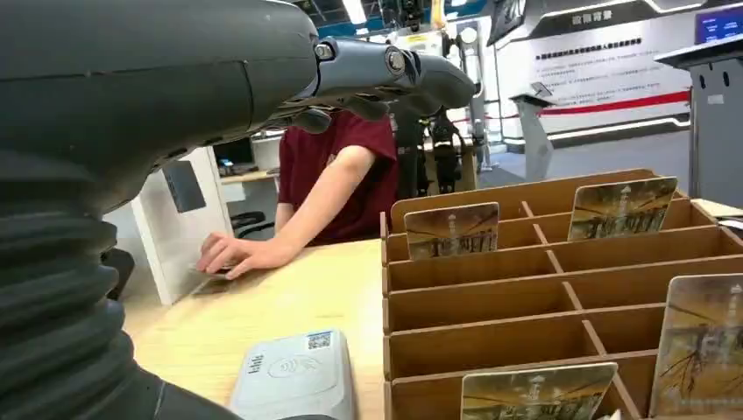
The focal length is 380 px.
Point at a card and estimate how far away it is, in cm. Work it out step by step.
Position in the image: (620, 209)
Endpoints: (572, 214), (669, 204)
Size in pixels = sqrt((669 - 572)^2 + (214 - 204)^2) = 98 px
Real size ≈ 5.2 cm
Distance from the camera = focal length * real size / size in pixels = 380 * 5.2 / 98 = 20.2 cm
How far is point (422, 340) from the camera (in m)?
0.187
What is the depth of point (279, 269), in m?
0.556
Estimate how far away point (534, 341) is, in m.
0.184
